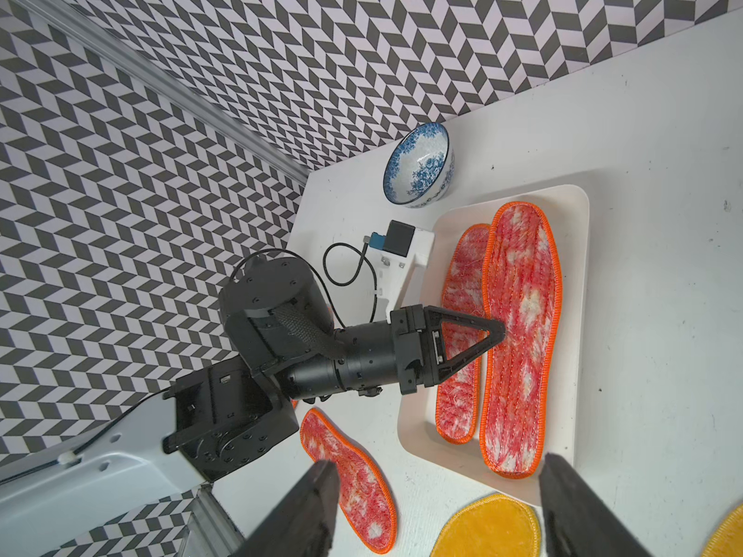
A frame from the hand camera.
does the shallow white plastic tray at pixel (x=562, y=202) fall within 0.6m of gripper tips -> Yep.
